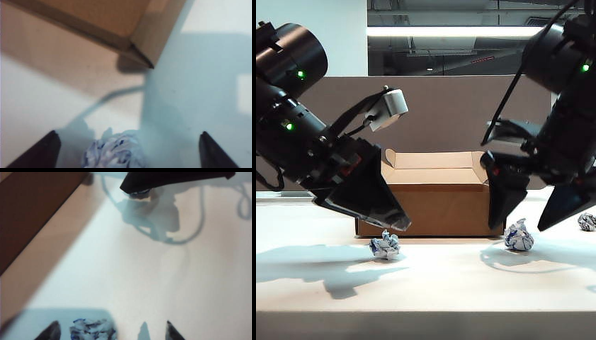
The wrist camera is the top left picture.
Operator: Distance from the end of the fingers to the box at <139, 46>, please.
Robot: 2.0in.
